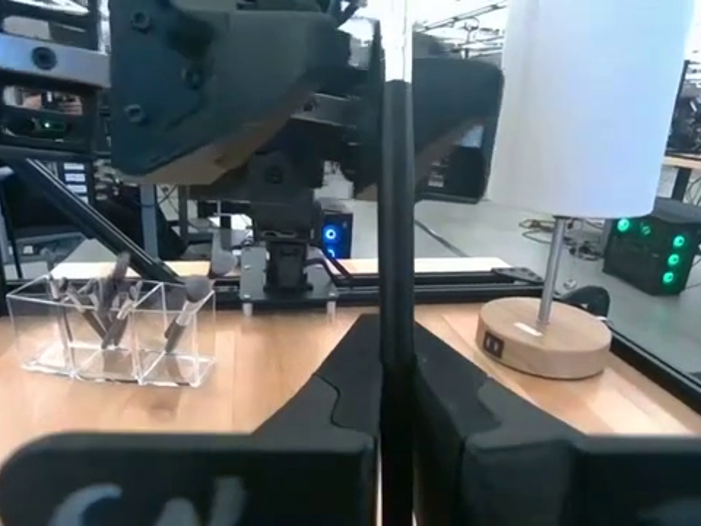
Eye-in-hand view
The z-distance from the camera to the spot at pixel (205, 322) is 56.1 centimetres.
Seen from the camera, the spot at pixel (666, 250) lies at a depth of 287.9 centimetres.
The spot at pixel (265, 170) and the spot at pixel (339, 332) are 40.2 centimetres apart.
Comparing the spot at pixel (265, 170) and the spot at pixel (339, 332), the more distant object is the spot at pixel (339, 332).
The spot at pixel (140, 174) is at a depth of 13.0 centimetres.
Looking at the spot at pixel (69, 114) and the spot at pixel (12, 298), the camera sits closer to the spot at pixel (69, 114).
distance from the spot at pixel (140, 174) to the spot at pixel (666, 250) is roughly 335.9 centimetres
